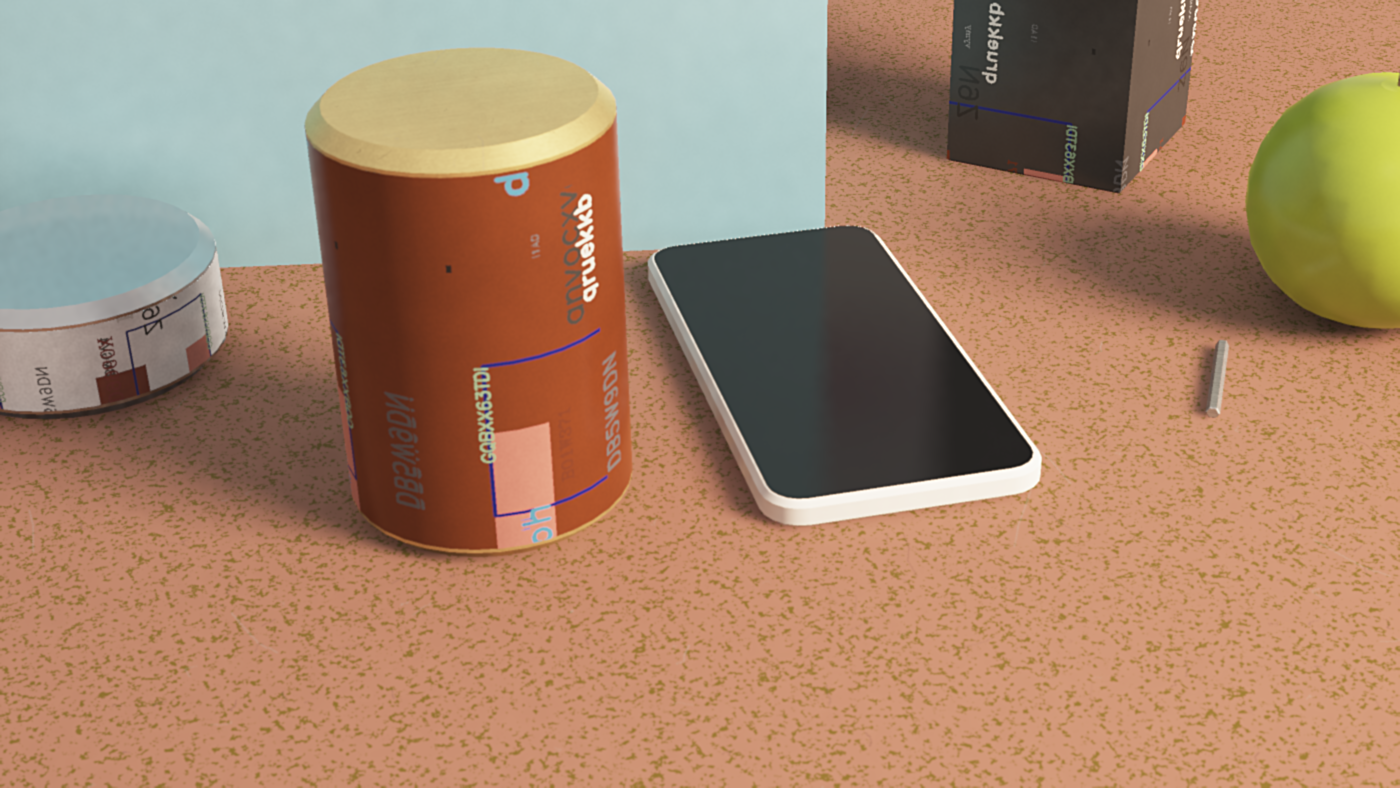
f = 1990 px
> For the phone at (836, 378) and the can at (475, 295), whose distance to the camera is larger?
A) the can B) the phone
B)
> What distance separates the point at (606, 344) from the camera?
A) 0.487 metres B) 0.707 metres
A)
> Determine whether the point at (1137, 627) is located at a distance greater than 1 metre from the camera.
A) No B) Yes
A)
> I need to know if the point at (834, 48) is closer than 0.5 metres to the camera.
A) No B) Yes
A)
> How far is the can at (475, 295) away from the phone at (836, 378)?
A) 0.135 metres B) 0.190 metres
A)
> Need depth of the point at (1216, 406) from the camera.
A) 0.250 metres B) 0.549 metres C) 0.370 metres
B)
> Any idea how far the point at (738, 65) is from the point at (1216, 406)?
A) 0.183 metres B) 0.114 metres
A)
